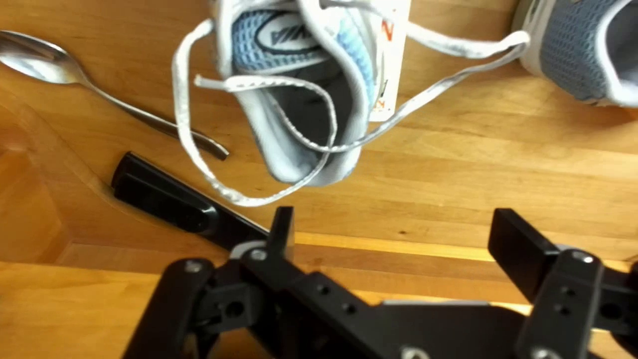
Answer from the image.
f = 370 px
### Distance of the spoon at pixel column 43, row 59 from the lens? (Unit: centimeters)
About 30.6 centimeters

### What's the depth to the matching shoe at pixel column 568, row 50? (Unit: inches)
About 9.3 inches

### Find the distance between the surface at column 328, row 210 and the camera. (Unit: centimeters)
About 43.2 centimeters

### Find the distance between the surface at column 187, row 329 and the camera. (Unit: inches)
About 3.3 inches

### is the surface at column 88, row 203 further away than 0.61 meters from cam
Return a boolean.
False

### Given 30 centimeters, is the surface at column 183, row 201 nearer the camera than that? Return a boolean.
False

